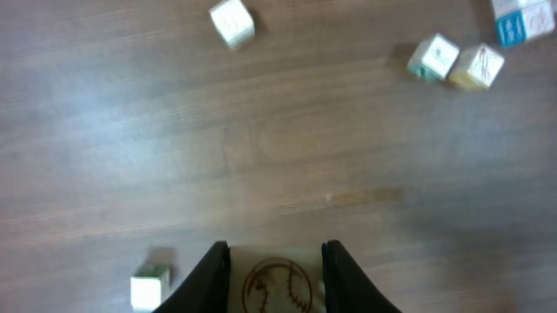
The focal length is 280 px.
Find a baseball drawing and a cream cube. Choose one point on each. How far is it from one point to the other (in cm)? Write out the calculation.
Baseball drawing: at (277, 291), depth ≈ 8.1 cm
Cream cube: at (436, 55), depth ≈ 27.3 cm
Gap across the image ≈ 20.6 cm
Depth gap = 27.3 - 8.1 = 19.2 cm
Distance = √(gap across the image² + depth gap²) = √(20.6² + 19.2²) = 28.2 cm
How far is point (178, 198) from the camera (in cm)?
30.4
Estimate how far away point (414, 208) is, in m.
0.320
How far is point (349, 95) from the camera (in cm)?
30.2
